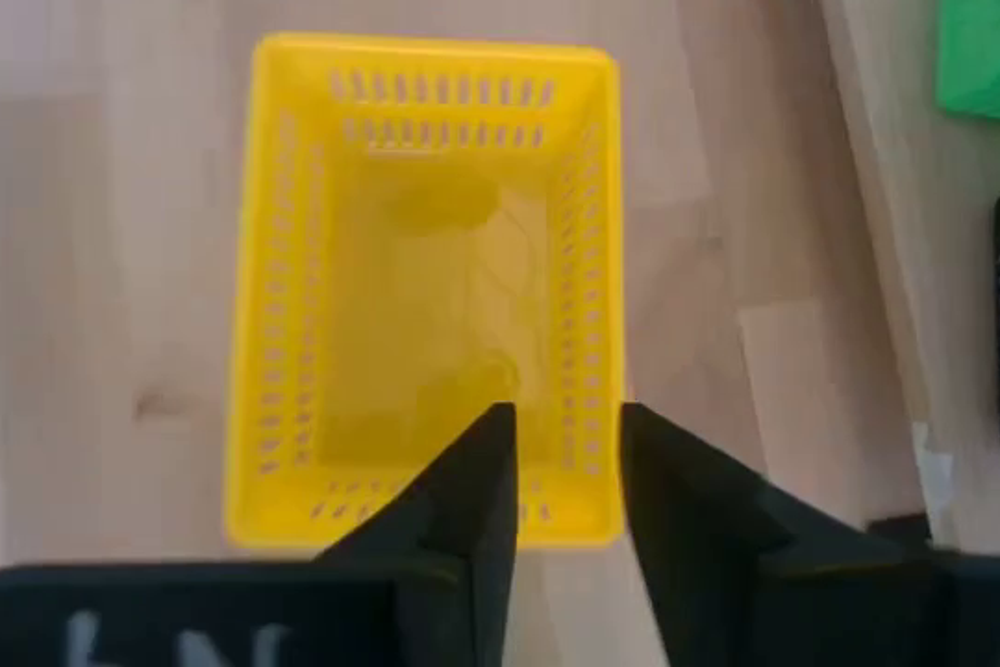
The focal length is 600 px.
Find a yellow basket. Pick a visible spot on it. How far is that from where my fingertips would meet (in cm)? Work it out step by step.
Where the fingertips would meet: pixel (570, 434), depth: about 10.9 cm
Yellow basket: pixel (428, 278), depth: about 23.7 cm
Forward = object depth - fingertip depth = 23.7 - 10.9 = 12.8 cm
Right of the fingertips: about -4.4 cm
Down from the fingertips: about -4.0 cm
Distance = sqrt(forward^2 + right^2 + down^2) = sqrt(12.8^2 + (-4.4)^2 + (-4.0)^2) = 14.1 cm
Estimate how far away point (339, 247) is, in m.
0.235
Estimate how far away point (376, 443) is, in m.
0.228
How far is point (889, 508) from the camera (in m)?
0.247
